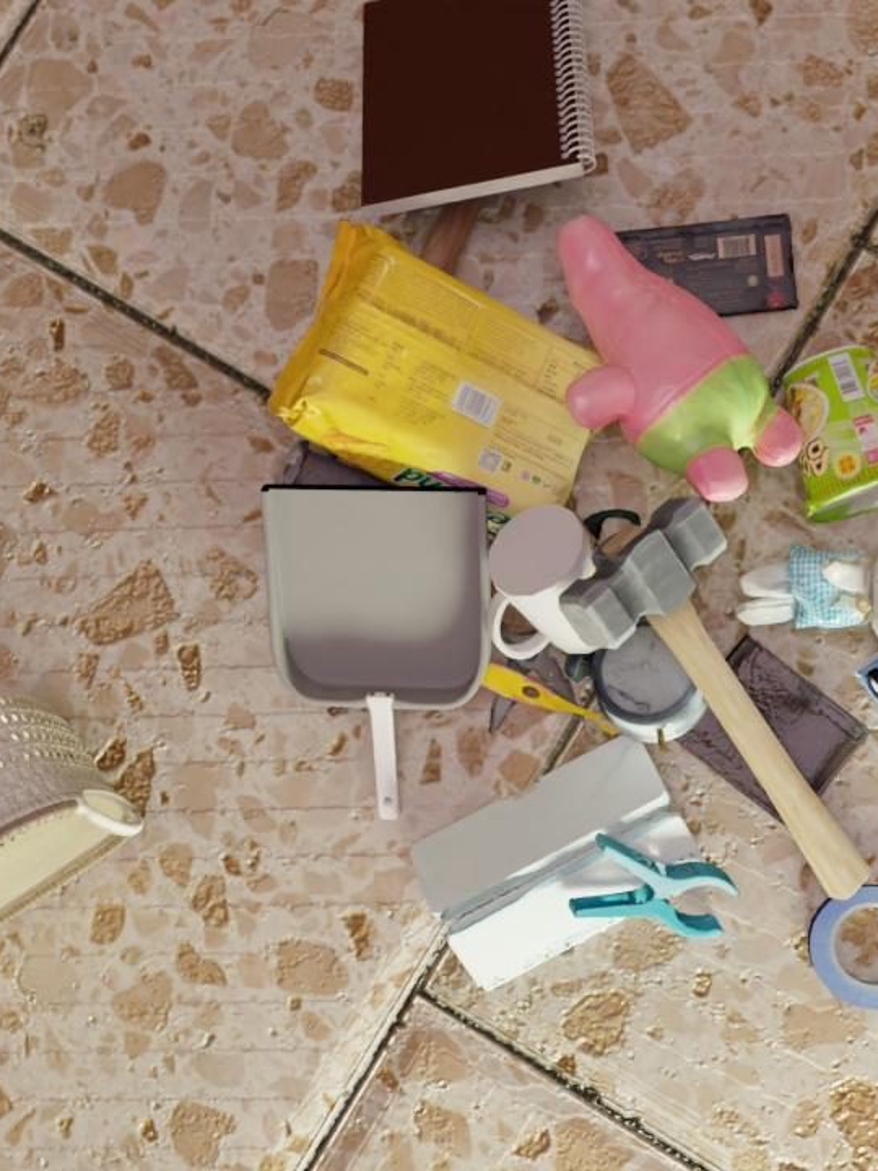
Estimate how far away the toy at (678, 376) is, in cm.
106.7
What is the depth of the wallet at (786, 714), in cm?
111.6
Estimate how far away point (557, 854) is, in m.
1.079
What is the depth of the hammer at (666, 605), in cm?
105.4
